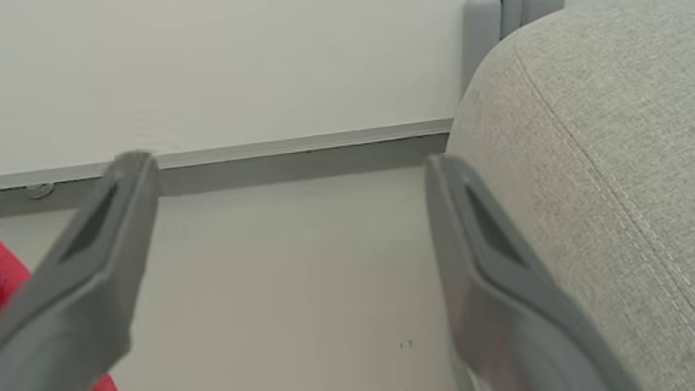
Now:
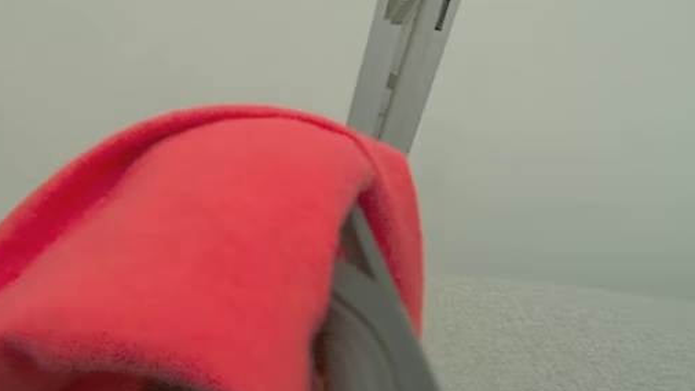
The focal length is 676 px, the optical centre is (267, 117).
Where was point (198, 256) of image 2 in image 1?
moved
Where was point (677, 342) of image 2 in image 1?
out of view
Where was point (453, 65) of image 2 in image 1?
out of view
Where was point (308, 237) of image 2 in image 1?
moved
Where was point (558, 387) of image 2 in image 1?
out of view
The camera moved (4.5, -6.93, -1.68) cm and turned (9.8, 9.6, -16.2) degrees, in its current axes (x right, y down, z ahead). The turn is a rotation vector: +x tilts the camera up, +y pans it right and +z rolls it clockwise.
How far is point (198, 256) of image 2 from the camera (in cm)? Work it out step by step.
Match in image 1: it moved, so can't triangulate
Estimated depth ≈ 7.4 cm
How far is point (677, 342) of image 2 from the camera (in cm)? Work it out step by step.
Match in image 1: out of view, so can't triangulate
Estimated depth ≈ 45.4 cm
